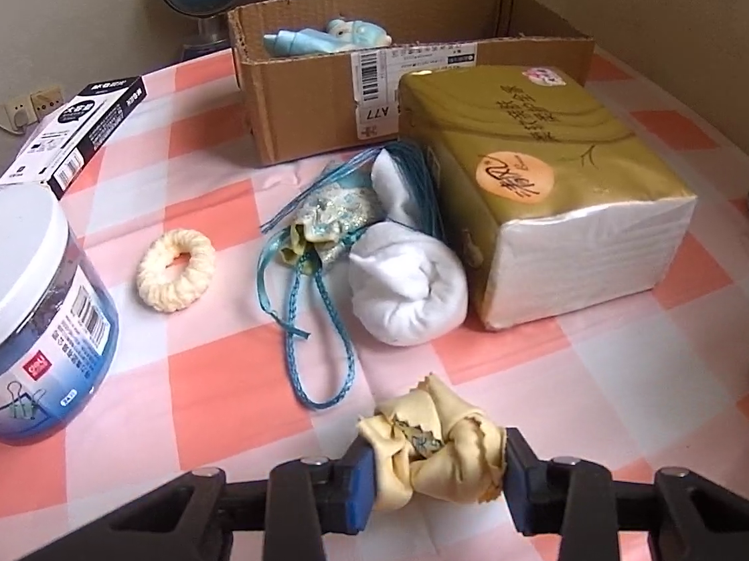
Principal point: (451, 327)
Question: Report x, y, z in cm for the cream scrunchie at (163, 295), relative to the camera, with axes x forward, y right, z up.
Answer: [20.4, -12.8, 1.2]

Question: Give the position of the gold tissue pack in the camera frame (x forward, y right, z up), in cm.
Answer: [17.3, 4.3, 4.0]

